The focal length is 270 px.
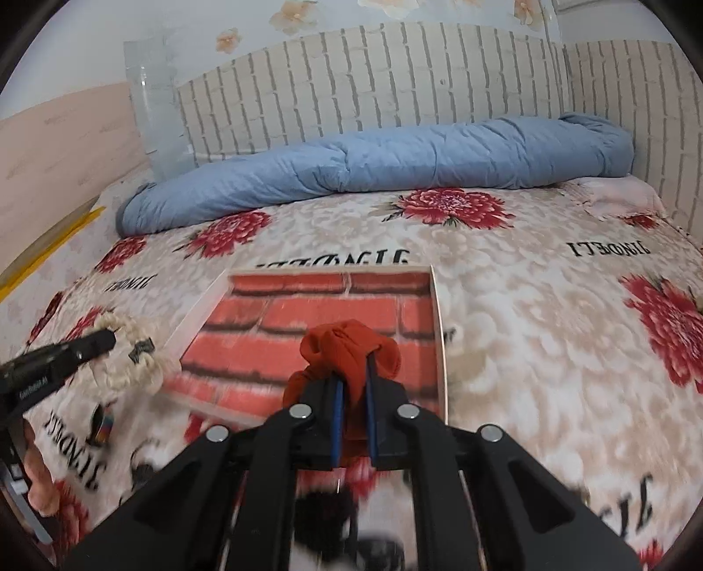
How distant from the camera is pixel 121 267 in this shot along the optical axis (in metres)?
0.680

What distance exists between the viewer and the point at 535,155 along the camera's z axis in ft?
1.847

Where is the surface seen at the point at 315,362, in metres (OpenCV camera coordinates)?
(-0.016, 0.032, 0.112)

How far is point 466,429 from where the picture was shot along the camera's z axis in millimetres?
203

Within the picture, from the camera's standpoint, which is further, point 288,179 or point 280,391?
point 288,179

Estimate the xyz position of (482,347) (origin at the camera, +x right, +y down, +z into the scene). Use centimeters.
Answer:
(14.1, 6.5, 26.7)

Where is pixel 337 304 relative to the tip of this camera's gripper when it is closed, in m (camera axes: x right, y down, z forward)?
(-0.021, -0.015, 0.237)

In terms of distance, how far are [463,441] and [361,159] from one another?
29.31 inches

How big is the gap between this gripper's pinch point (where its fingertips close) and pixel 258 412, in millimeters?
174

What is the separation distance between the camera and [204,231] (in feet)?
2.409

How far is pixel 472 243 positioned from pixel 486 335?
0.205m

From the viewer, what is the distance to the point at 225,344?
0.327 meters

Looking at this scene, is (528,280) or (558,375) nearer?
(558,375)

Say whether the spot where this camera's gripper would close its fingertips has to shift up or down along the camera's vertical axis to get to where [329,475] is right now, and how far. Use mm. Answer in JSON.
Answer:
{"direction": "down", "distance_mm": 124}

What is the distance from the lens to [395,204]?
63.3cm

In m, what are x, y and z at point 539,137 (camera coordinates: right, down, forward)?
(0.545, -0.440, 0.555)

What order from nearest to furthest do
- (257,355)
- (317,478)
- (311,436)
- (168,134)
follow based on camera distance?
(311,436) < (317,478) < (257,355) < (168,134)

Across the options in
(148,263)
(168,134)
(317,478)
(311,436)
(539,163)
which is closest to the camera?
(311,436)

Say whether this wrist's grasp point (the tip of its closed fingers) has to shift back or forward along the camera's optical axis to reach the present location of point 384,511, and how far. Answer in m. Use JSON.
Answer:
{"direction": "forward", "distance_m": 0.030}

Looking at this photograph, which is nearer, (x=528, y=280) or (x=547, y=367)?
(x=547, y=367)

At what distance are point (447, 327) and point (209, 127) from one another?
1318 millimetres

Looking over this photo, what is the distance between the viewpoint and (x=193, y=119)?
95.2 cm

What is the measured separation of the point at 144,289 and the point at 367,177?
63.9 centimetres

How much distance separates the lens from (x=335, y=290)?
0.391 metres

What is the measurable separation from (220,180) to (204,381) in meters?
0.722

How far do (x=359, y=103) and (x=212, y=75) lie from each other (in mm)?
705

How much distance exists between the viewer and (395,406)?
80mm
